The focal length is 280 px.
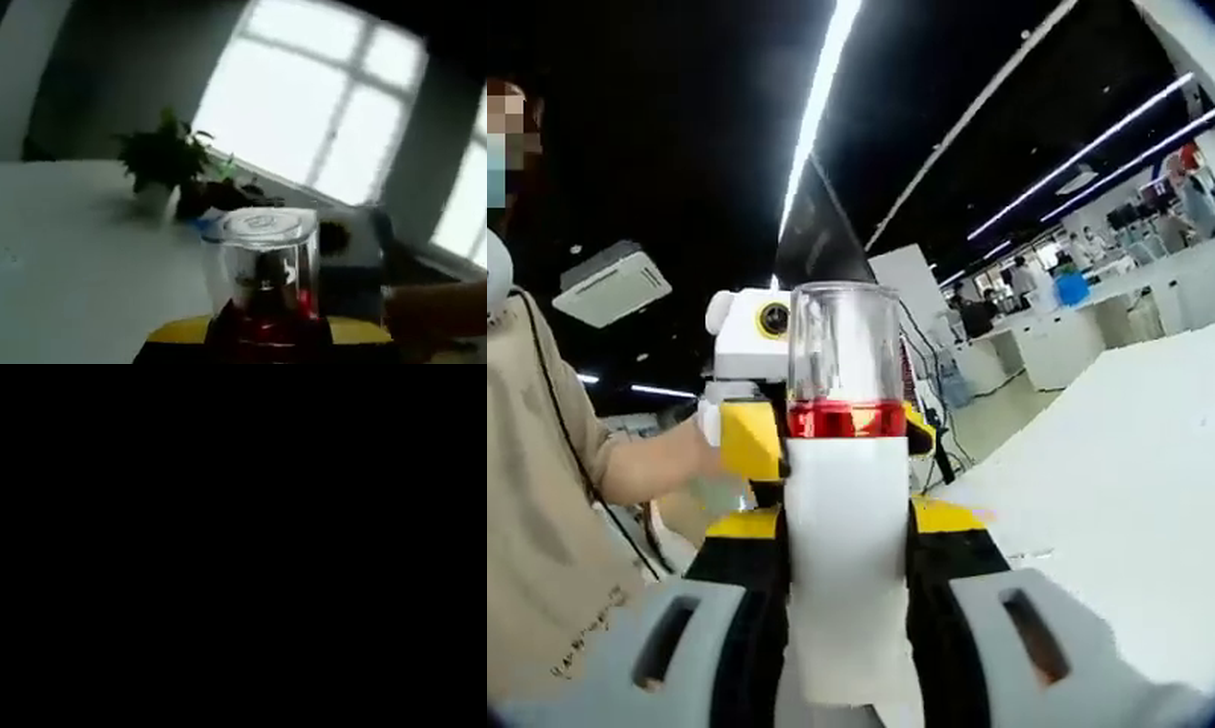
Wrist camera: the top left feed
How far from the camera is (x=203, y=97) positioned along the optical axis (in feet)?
7.917

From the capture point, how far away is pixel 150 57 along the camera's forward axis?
246.1 cm

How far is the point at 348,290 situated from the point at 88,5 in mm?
3813

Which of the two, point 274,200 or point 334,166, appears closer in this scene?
point 274,200

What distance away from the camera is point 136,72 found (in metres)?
2.495

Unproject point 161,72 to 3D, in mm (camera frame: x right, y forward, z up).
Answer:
(-779, 2453, 1040)

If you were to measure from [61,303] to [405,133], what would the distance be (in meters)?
2.415

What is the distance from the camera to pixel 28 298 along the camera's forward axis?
1.255ft

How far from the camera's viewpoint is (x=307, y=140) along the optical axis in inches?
90.09

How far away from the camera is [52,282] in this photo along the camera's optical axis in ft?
1.507

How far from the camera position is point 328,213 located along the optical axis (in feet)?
0.720

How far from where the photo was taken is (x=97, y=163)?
135.7 centimetres

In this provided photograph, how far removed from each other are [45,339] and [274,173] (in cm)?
215.7

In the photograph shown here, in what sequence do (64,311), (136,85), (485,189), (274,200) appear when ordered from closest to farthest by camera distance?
(64,311), (274,200), (485,189), (136,85)

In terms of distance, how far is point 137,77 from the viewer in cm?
249.7

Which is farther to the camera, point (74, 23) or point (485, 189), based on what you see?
point (74, 23)

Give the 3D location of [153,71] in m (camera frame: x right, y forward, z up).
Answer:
(-0.867, 2.466, 1.067)

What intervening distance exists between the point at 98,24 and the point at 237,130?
210.2cm

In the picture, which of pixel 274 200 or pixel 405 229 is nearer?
pixel 274 200

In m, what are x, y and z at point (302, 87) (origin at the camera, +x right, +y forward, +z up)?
(0.489, 2.251, 0.806)

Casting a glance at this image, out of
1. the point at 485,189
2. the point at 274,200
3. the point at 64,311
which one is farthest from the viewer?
the point at 485,189

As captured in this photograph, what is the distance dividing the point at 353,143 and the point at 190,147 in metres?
1.614

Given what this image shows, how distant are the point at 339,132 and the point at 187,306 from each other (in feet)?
6.567
